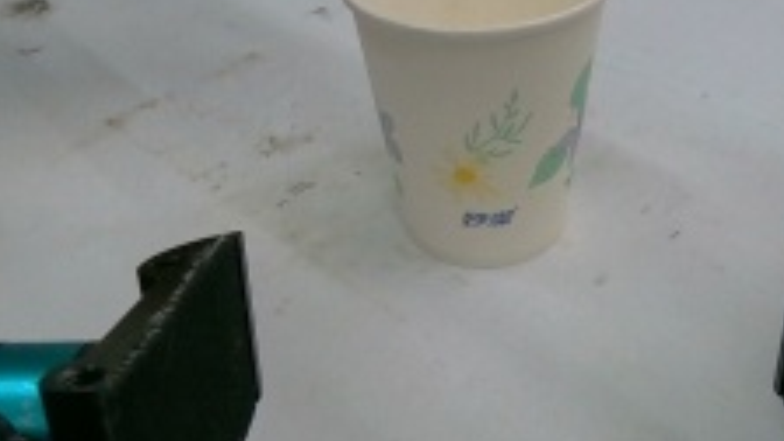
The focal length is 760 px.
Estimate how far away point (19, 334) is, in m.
0.222
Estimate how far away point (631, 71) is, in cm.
31.2
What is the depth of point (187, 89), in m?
0.320
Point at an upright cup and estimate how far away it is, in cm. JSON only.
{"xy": [481, 89], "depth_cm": 18.3}
